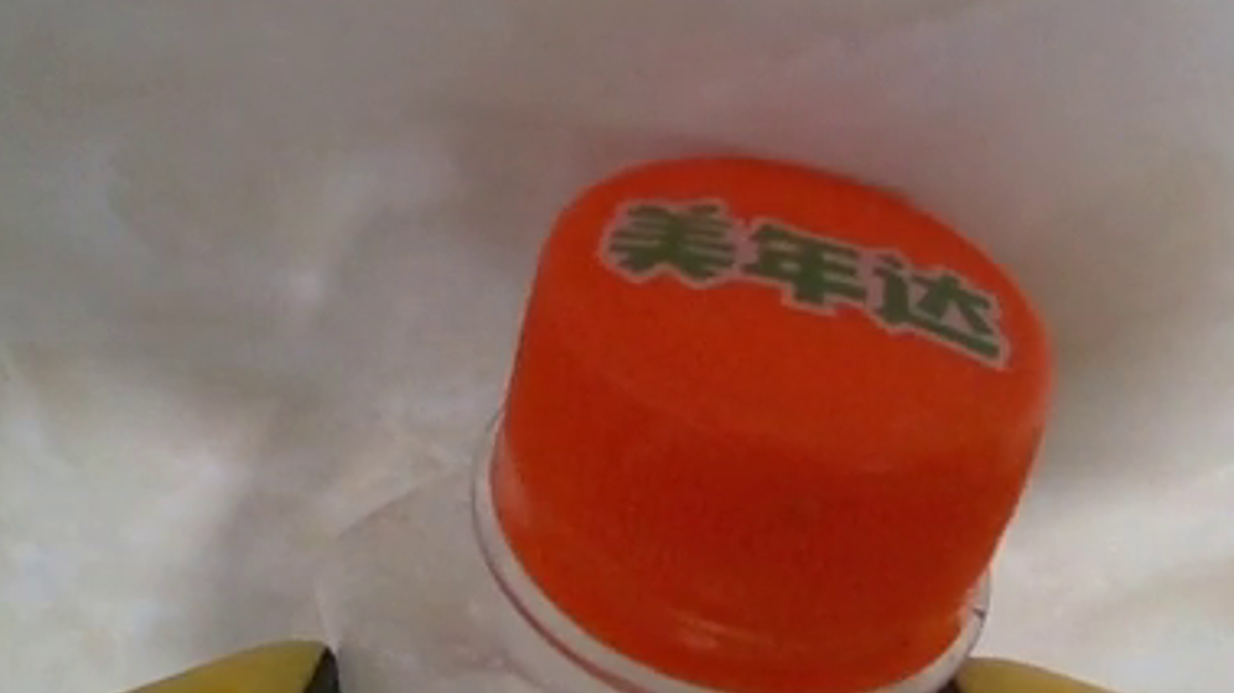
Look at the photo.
A caption banner slides in from one edge of the photo. From which edge, top or bottom, must it come to cover the orange cap @ (773,418) before the bottle @ (649,652)? Top
Picture a shutter sliding up over the image from the bottom. Which gets covered first: the orange cap @ (773,418) or the bottle @ (649,652)? The bottle
